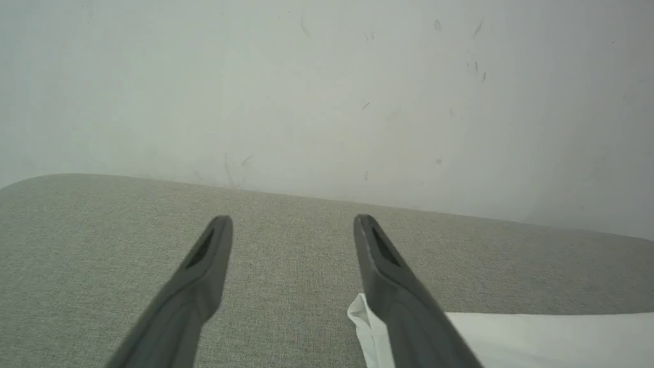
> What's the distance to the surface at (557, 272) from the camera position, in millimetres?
364 millimetres
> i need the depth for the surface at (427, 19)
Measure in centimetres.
47.5 centimetres
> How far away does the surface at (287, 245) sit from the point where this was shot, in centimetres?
33.8 centimetres
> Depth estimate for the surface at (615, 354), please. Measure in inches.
10.0 inches
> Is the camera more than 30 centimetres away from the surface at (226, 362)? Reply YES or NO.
NO
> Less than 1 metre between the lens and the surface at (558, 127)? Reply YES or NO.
YES
